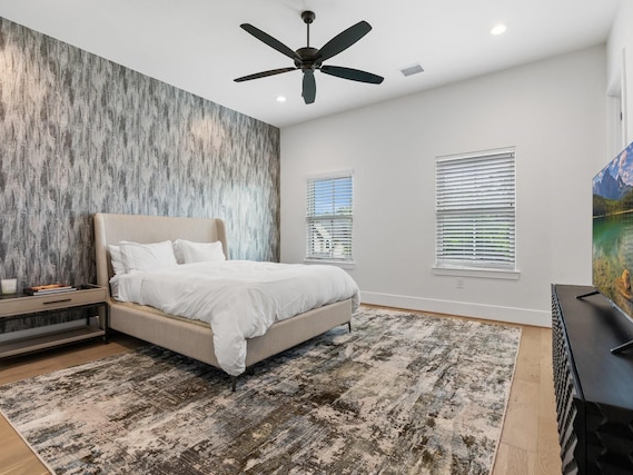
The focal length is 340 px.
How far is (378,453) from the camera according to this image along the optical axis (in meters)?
1.66

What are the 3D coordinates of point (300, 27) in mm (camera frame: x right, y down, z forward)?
(-148, -1988, 3191)

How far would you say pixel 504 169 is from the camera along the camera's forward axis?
161 inches

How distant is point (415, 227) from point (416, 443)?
330 cm

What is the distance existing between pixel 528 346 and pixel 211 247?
368 centimetres

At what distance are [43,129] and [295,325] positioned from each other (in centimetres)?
310

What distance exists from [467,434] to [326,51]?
2.86 metres

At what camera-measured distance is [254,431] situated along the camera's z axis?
1848mm

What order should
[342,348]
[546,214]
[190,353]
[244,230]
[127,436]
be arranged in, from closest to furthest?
[127,436] < [190,353] < [342,348] < [546,214] < [244,230]

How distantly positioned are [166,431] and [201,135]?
400 cm

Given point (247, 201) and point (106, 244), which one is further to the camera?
point (247, 201)

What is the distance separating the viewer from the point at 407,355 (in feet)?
9.69

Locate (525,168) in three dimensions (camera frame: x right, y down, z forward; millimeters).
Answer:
(2429, -802, 3918)

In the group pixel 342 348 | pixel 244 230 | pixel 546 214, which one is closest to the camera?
pixel 342 348

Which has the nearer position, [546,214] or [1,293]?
[1,293]

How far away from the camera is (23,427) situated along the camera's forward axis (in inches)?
73.5

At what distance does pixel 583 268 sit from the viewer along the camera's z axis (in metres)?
3.61

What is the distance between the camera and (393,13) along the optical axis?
2.99 m

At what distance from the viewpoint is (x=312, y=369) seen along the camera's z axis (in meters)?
2.65

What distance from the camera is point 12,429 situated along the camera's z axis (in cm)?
185

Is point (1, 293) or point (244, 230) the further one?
point (244, 230)

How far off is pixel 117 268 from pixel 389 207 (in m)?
3.54

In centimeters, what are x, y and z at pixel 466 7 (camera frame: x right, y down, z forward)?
(129, -197, 289)
